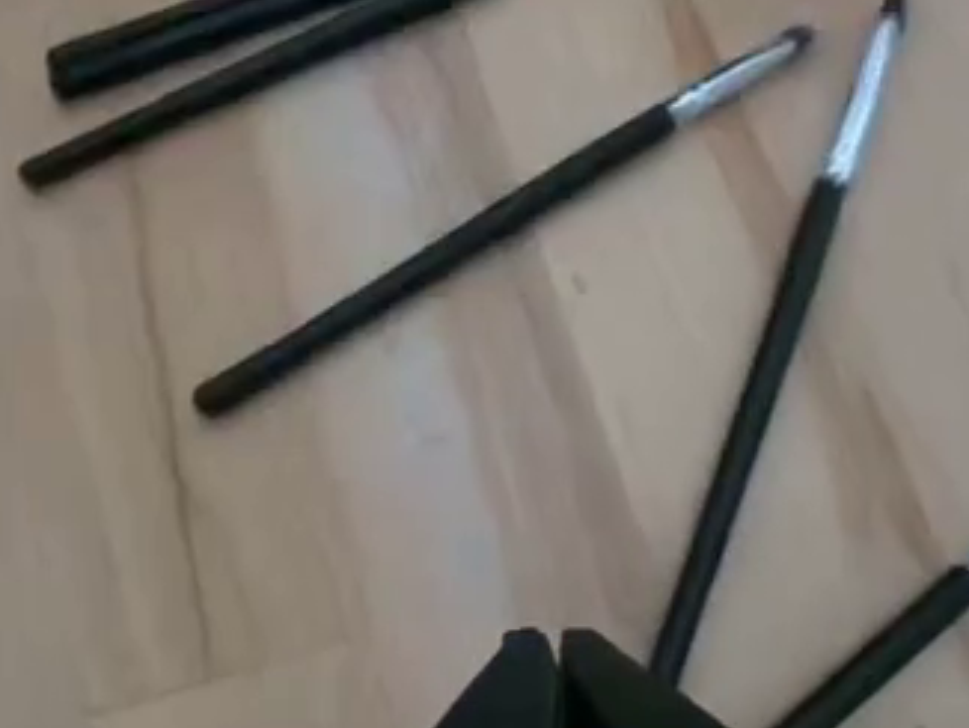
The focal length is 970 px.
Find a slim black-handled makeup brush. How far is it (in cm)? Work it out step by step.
Position in the image: (643, 132)
Edges: (201, 407), (809, 30)
Apparent size = sqrt((809 - 201)**2 + (407 - 30)**2) = 715 px
Real size ~ 14.2 cm
Distance = focal length * real size / apparent size = 970 * 14.2 / 715 = 19.3 cm
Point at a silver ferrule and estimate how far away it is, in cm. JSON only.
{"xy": [768, 57], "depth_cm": 19.0}
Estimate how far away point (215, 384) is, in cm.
16.9
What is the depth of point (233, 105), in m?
0.193
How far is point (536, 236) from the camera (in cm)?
18.1
